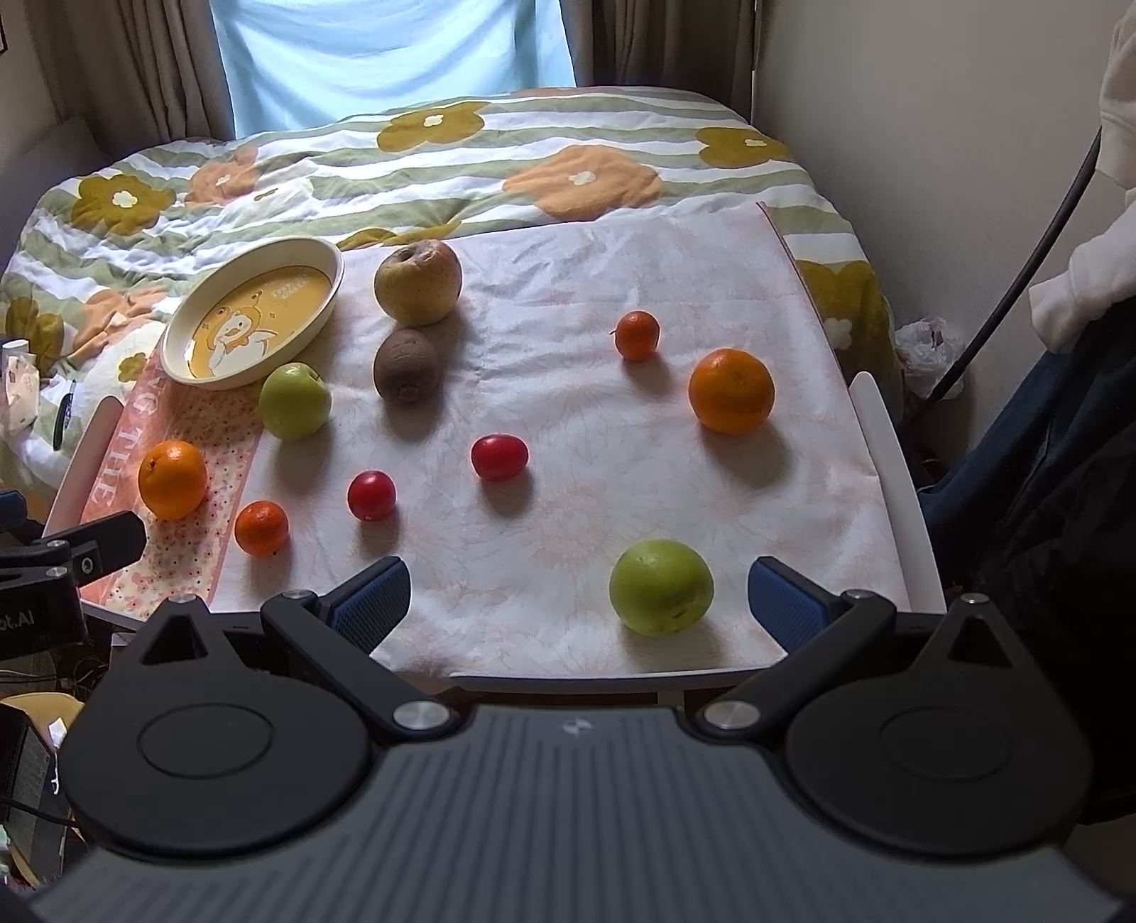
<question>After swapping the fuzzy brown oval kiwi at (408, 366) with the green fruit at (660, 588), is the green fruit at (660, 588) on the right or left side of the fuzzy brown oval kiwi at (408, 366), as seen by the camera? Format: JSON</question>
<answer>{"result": "left"}</answer>
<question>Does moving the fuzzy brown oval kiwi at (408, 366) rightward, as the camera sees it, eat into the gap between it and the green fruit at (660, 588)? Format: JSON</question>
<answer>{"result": "yes"}</answer>
